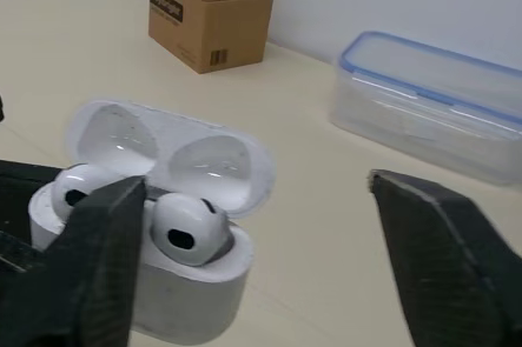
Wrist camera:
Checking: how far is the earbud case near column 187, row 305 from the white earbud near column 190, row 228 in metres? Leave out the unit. 0.018
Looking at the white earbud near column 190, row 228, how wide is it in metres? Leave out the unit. 0.016
